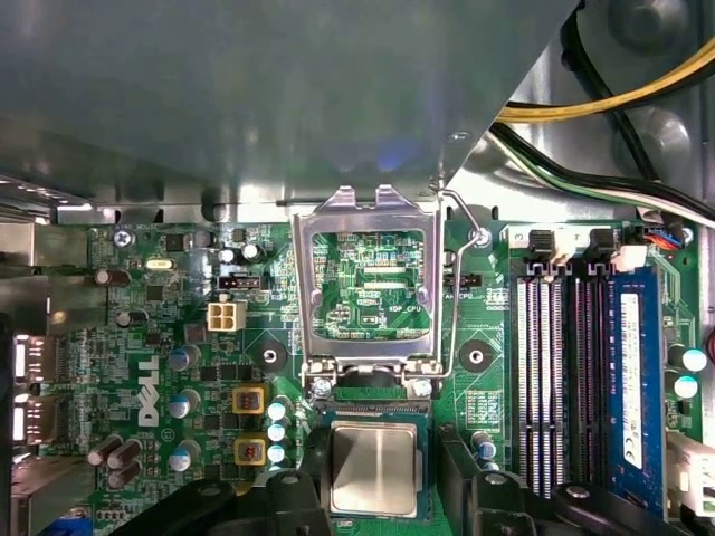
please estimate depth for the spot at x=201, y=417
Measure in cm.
~16.4 cm

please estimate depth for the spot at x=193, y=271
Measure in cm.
~16.6 cm

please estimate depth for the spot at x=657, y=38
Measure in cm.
~17.2 cm

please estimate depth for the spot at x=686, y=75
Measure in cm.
~11.2 cm

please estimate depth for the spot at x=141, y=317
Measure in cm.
~16.2 cm

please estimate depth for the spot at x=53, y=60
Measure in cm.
~6.3 cm

